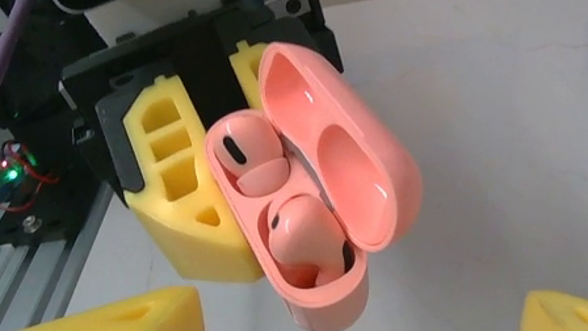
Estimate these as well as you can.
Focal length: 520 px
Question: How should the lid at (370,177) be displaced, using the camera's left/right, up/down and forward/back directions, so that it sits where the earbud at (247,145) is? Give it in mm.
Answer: 28 mm to the left / 6 mm up / 14 mm forward.

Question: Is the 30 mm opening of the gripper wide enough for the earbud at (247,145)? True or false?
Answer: True.

